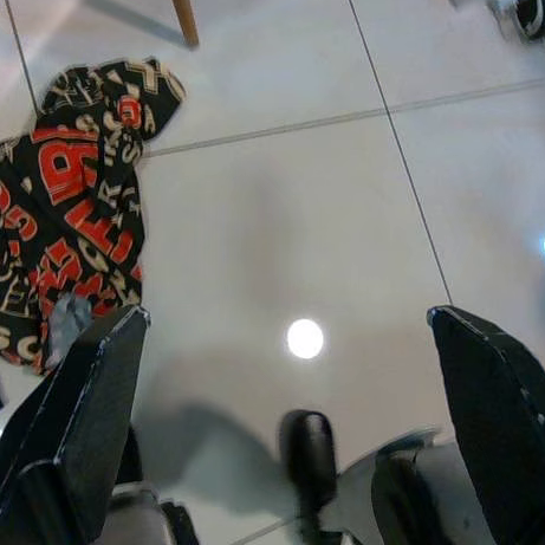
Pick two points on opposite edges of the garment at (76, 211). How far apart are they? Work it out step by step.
True size ≈ 24.0 cm
Endpoints: (13, 140), (140, 283)
Size in the image = sqrt((140 - 13)^2 + (283 - 140)^2) = 191 px
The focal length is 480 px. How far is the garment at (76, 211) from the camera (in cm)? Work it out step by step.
Depth = focal length * true size / size in the image = 480 * 24.0 / 191 = 60.3 cm
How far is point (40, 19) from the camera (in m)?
0.697
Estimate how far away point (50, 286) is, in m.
0.608
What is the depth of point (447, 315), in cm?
10.8
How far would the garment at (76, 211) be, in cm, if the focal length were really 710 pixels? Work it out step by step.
Depth = focal length * true size / size in the image = 710 * 24.0 / 191 = 89.2 cm
